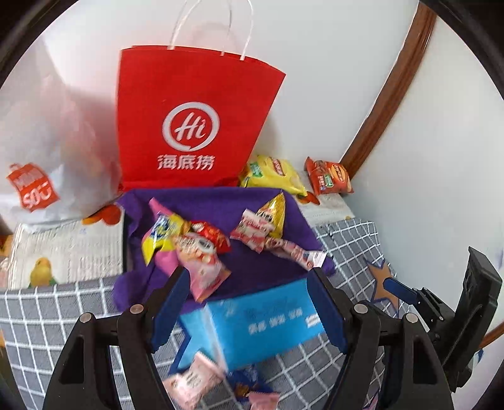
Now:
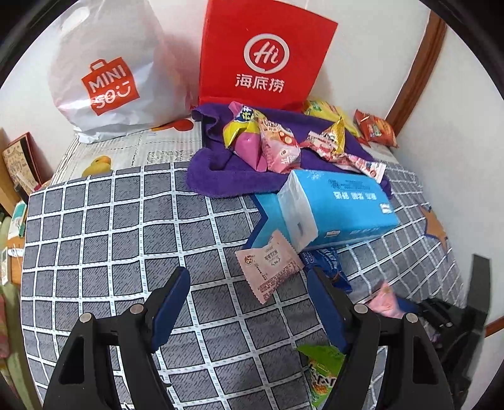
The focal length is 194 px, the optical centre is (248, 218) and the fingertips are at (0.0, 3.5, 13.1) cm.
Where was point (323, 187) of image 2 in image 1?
[235, 324]
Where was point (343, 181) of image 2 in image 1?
[262, 307]
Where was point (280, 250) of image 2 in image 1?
[201, 372]
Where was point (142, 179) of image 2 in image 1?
[79, 299]
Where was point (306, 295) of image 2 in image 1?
[230, 397]
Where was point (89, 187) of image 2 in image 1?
[39, 302]
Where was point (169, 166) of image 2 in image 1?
[98, 283]
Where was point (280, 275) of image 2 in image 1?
[202, 391]
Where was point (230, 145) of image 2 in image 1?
[150, 262]
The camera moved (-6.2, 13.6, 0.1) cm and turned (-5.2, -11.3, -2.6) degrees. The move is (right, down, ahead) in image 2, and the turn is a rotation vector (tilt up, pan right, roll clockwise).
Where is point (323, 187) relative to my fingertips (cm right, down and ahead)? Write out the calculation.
Same point in image 1: (235, 324)
Lens distortion: too large to triangulate
Estimated depth ≈ 20.3 cm
Right of the camera ≈ 8.4 cm
Down from the camera ≈ -3.5 cm
Offset = (right, down, depth) - fingertips = (8.4, -3.5, 20.3) - (0.0, 3.5, 13.1) = (8.4, -7.0, 7.2) cm
Would closing now pinch that exact spot? no
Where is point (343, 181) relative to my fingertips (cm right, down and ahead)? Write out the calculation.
Same point in image 1: (262, 307)
Lens distortion: too large to triangulate
Estimated depth ≈ 21.9 cm
Right of the camera ≈ 12.0 cm
Down from the camera ≈ -4.7 cm
Offset = (right, down, depth) - fingertips = (12.0, -4.7, 21.9) - (0.0, 3.5, 13.1) = (12.0, -8.2, 8.8) cm
Would closing now pinch that exact spot? no
